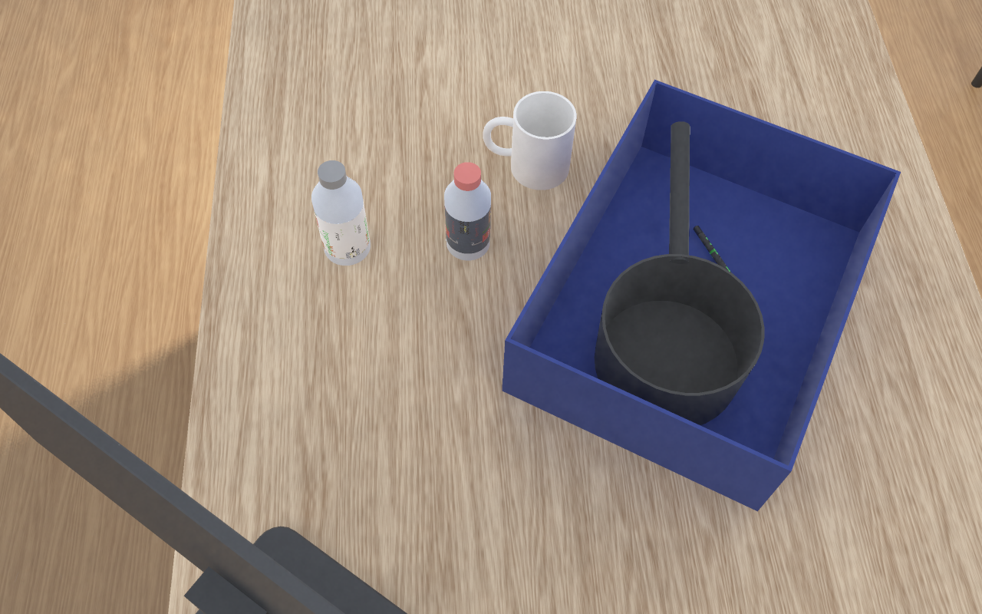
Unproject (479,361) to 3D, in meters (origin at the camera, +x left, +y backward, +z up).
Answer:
(0.013, -1.058, -0.061)

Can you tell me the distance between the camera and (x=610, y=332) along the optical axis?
1.07m

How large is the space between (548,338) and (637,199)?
232 millimetres

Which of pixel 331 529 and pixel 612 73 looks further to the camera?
pixel 612 73

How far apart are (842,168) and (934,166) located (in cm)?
151.9

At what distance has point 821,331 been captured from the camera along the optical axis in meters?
1.08

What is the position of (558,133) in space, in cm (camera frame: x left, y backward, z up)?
(-8.6, -118.5, 22.0)

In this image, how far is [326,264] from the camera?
1.12 meters

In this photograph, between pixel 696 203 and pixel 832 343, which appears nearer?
pixel 832 343

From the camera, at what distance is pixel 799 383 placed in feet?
3.43

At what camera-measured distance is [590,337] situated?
3.516 ft

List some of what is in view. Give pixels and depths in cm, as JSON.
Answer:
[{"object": "bottle", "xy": [467, 213], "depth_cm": 104.3}, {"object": "pot", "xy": [679, 319], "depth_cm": 108.1}]

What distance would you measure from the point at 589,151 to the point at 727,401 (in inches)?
15.53

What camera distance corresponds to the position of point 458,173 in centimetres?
102.1

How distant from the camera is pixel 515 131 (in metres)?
1.12

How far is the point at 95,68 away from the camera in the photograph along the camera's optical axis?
252.4cm

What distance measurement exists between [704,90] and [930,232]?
34.5 centimetres

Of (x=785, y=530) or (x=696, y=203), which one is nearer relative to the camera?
(x=785, y=530)
